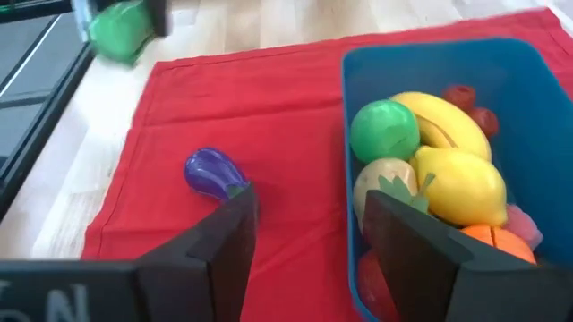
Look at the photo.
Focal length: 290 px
> Should the hand be moved left or right to match up with the yellow banana located at (x=440, y=116)?
right
> how much further does the gripper need to advance to be level with the yellow banana located at (x=440, y=116)
Use millimeters.
110
